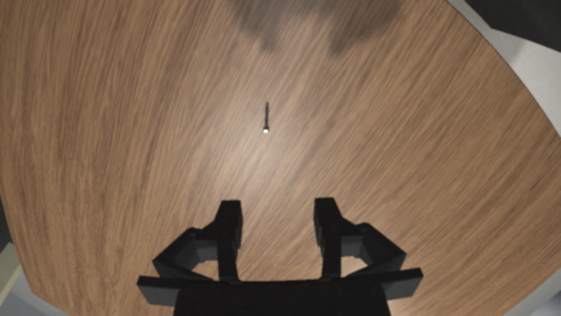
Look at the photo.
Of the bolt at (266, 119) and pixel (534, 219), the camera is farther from pixel (534, 219).
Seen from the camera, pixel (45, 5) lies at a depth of 19.1 cm.
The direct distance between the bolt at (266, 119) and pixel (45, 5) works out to 25.6 cm.
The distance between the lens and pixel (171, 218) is 32.4 cm.
